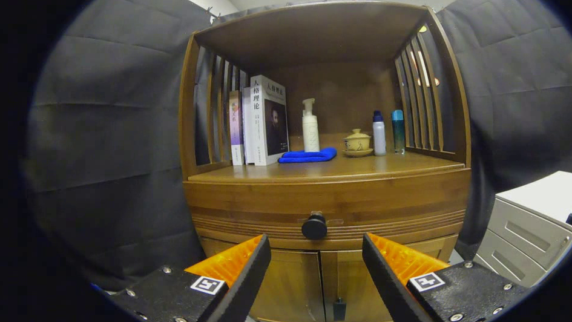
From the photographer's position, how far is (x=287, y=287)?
305 millimetres

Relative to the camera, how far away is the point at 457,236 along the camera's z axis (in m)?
0.21

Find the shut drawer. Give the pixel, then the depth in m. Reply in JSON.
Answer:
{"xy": [259, 207], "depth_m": 0.296}

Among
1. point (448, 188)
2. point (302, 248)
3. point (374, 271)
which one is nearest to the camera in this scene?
point (374, 271)

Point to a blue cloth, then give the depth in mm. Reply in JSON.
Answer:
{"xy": [308, 155], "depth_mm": 495}

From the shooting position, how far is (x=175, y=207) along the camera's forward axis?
86.7 cm

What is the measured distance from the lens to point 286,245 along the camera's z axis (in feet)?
0.95

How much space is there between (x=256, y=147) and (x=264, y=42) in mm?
320

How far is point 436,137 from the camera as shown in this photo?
0.34 metres

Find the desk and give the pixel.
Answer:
[381, 166]

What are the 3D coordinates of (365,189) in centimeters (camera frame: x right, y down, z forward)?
(10.6, 4.6, 25.1)

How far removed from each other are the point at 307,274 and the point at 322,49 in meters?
0.63

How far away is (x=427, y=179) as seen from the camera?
0.23 metres

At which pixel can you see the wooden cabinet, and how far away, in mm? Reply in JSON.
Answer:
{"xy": [325, 266], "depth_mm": 280}

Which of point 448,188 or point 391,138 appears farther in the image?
point 391,138

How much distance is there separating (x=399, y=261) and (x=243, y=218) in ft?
0.85

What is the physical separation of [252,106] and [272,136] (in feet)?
0.35

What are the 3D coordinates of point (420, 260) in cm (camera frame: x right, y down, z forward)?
(7.6, 7.0, 8.2)

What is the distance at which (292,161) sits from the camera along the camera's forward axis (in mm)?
499

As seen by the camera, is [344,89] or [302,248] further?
[344,89]

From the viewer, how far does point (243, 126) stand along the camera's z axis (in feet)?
1.72
